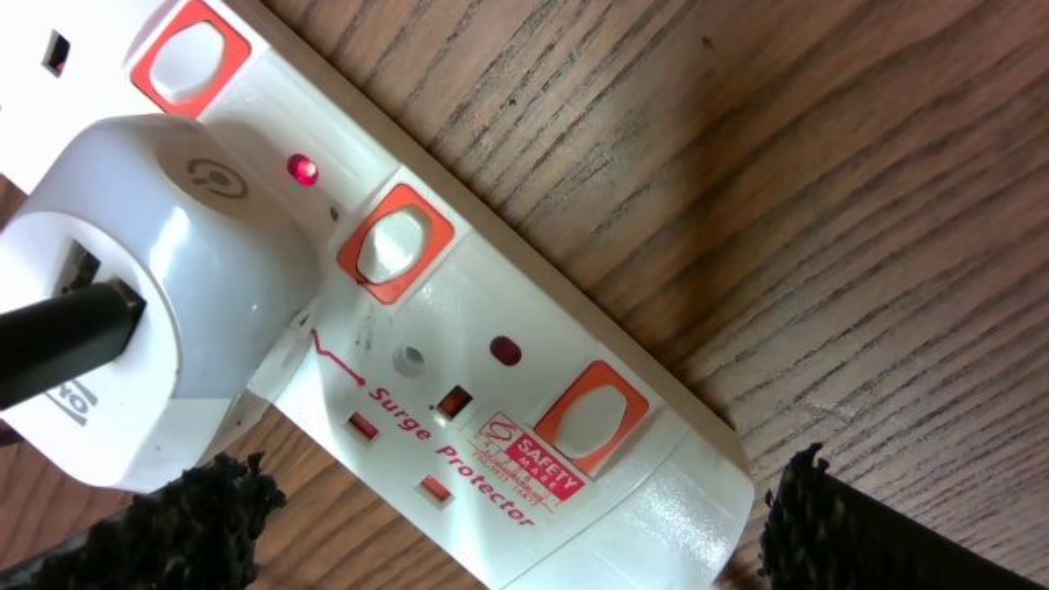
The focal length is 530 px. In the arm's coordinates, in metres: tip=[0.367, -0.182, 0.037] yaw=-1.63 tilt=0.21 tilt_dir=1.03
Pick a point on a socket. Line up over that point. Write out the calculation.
Socket: pixel (494, 377)
Where the gripper would land: (536, 427)
Error right in the picture ≈ -0.010 m
Error up in the picture ≈ 0.010 m
Picture right, in the arm's axes = (cos(yaw), sin(yaw)) = (cos(-1.63), sin(-1.63)) = (-0.059, -0.998)
Picture up, in the arm's axes = (-sin(yaw), cos(yaw)) = (0.998, -0.059)
Move = error right × picture right + error up × picture up = -0.010 × (-0.059, -0.998) + 0.010 × (0.998, -0.059) = (0.011, 0.009) m
Goal = tip + move = (0.367, -0.182) + (0.011, 0.009) = (0.378, -0.173) m
Distance to move = √(0.011² + 0.009²) = 0.014 m
Already lined up (within 0.02 m)? 0.014 < 0.02, so yes
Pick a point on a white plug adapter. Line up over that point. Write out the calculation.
White plug adapter: pixel (149, 312)
Where the gripper would land: (536, 427)
Error right in the picture ≈ -0.054 m
Error up in the picture ≈ 0.035 m
Picture right, in the arm's axes = (cos(yaw), sin(yaw)) = (cos(-1.63), sin(-1.63)) = (-0.059, -0.998)
Picture up, in the arm's axes = (-sin(yaw), cos(yaw)) = (0.998, -0.059)
Move = error right × picture right + error up × picture up = -0.054 × (-0.059, -0.998) + 0.035 × (0.998, -0.059) = (0.038, 0.052) m
Goal = tip + move = (0.367, -0.182) + (0.038, 0.052) = (0.405, -0.130) m
Distance to move = √(0.038² + 0.052²) = 0.064 m
Already lined up (within 0.02 m)? 0.064 ≥ 0.02, so no
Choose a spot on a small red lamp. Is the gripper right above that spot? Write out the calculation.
Small red lamp: pixel (304, 169)
Where the gripper would land: (536, 427)
Error right in the picture ≈ -0.048 m
Error up in the picture ≈ 0.052 m
Picture right, in the arm's axes = (cos(yaw), sin(yaw)) = (cos(-1.63), sin(-1.63)) = (-0.059, -0.998)
Picture up, in the arm's axes = (-sin(yaw), cos(yaw)) = (0.998, -0.059)
Move = error right × picture right + error up × picture up = -0.048 × (-0.059, -0.998) + 0.052 × (0.998, -0.059) = (0.055, 0.045) m
Goal = tip + move = (0.367, -0.182) + (0.055, 0.045) = (0.422, -0.137) m
Distance to move = √(0.055² + 0.045²) = 0.071 m
Lined up (within 0.02 m)? 0.071 ≥ 0.02, so no
